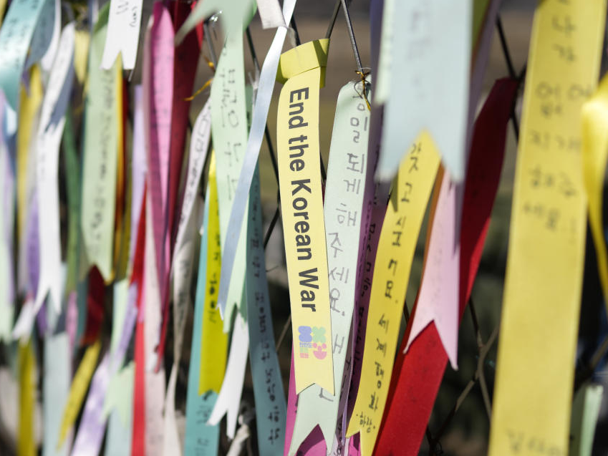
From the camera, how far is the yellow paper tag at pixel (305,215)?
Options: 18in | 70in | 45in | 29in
29in
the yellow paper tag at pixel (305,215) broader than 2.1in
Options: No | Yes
No
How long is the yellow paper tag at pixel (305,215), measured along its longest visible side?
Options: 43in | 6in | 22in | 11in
11in
